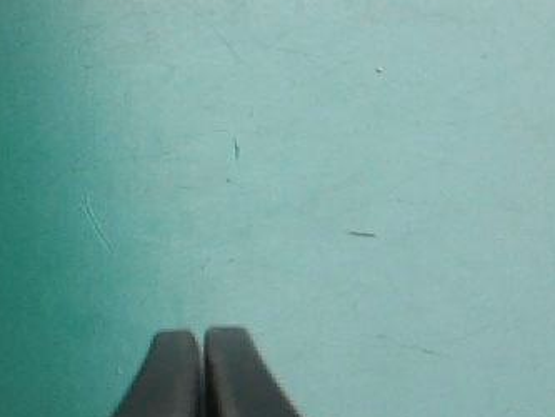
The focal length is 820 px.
What's the distance from my viewpoint to point [179, 22]? Give it in millimetres. Just the number.
309
What is the depth value of point [112, 204]? Give it in millimetres. Just the number.
273
Find the depth of point [9, 177]. Give it in millimetres. Just the number.
274
is point [465, 331] further away than 600mm from cam
nope
Need to know if point [152, 376] is further from the camera than point [145, 94].
nope
camera to point [247, 137] distance pls
Give it in millimetres. Just the number.
288
Distance from point [152, 376] to point [9, 177]? Give it in millimetres. Just the number.
193
